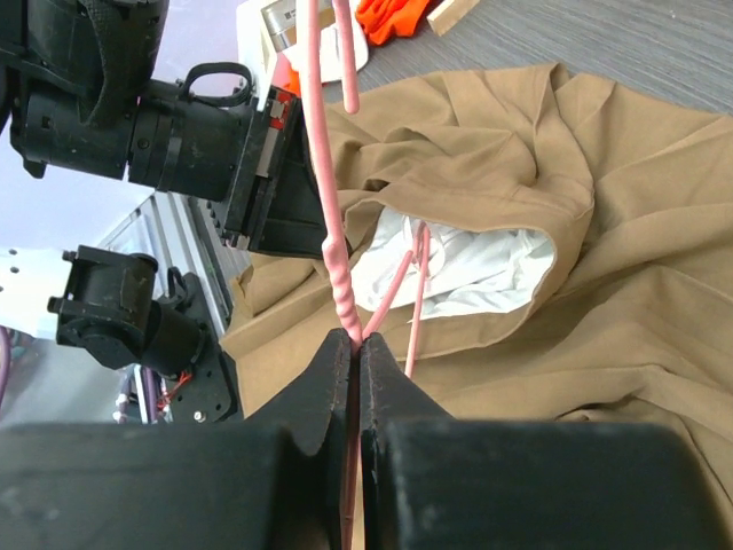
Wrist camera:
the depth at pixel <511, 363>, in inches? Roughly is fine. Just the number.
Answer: 12
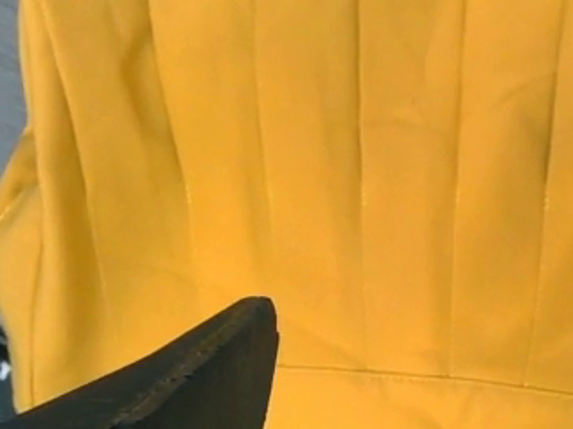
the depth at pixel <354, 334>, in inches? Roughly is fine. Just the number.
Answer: 15
